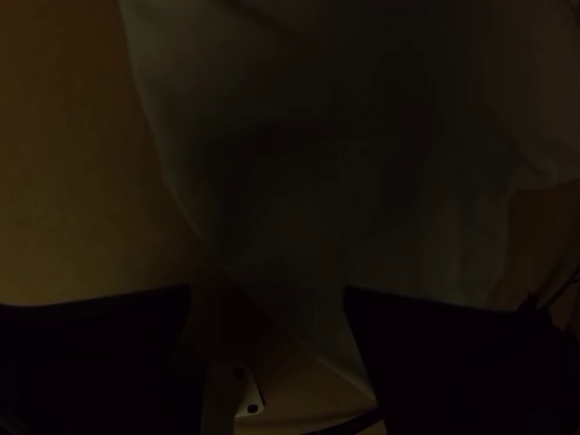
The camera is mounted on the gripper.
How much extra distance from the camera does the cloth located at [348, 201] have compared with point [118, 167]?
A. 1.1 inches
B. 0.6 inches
A. 1.1 inches
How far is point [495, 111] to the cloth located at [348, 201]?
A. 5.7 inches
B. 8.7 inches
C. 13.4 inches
A. 5.7 inches
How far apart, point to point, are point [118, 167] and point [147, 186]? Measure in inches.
0.7 inches.
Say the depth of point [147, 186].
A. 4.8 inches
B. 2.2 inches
A. 4.8 inches
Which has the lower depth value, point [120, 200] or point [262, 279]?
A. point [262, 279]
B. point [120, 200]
B. point [120, 200]
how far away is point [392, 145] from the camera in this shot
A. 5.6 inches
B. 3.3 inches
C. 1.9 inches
A. 5.6 inches
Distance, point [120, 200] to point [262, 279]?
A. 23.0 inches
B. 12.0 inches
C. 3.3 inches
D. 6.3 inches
C. 3.3 inches
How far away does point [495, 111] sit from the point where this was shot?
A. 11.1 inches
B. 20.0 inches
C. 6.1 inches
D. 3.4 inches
C. 6.1 inches
